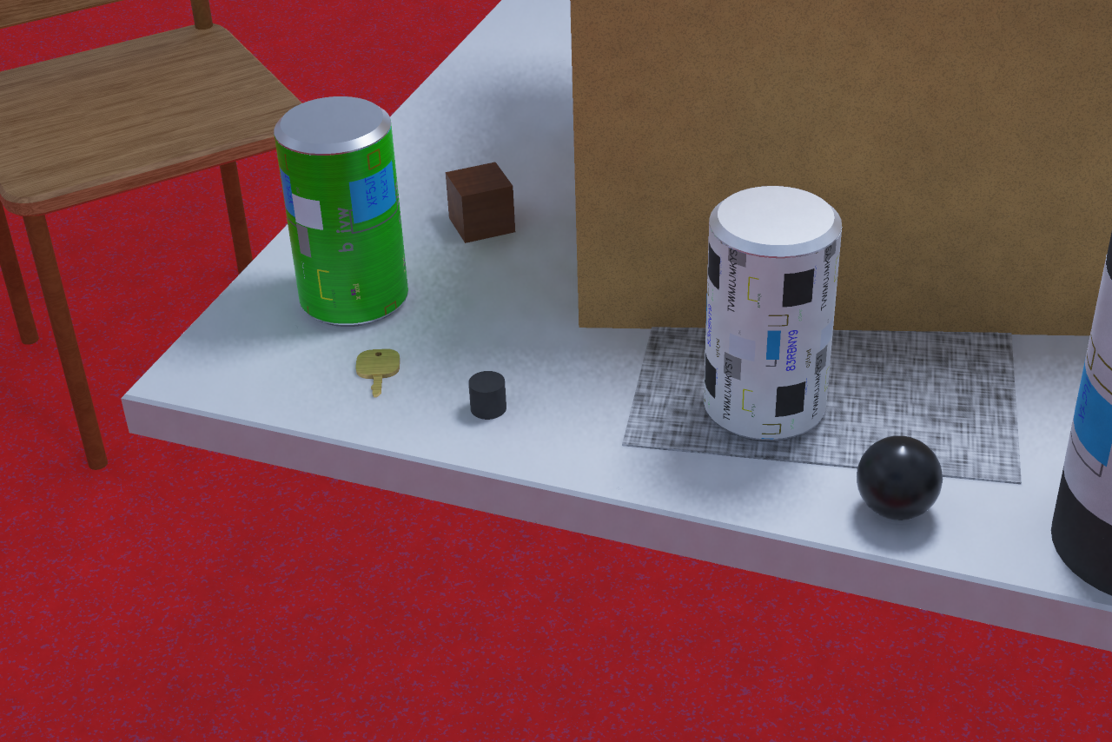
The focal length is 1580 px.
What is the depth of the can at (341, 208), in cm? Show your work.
Actual span ≈ 13.3 cm
Edges: (329, 97), (354, 325)
Apparent span = √((354 − 329)² + (325 − 97)²) = 229 px
Distance = focal length × actual span / apparent span = 1580 × 13.3 / 229 = 91.8 cm
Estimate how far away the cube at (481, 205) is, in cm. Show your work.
Actual span ≈ 4.7 cm
Edges: (473, 166), (488, 237)
Apparent span = √((488 − 473)² + (237 − 166)²) = 73 px
Distance = focal length × actual span / apparent span = 1580 × 4.7 / 73 = 101.7 cm
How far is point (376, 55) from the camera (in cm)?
346.9
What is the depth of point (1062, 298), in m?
0.898
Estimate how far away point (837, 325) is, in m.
0.920
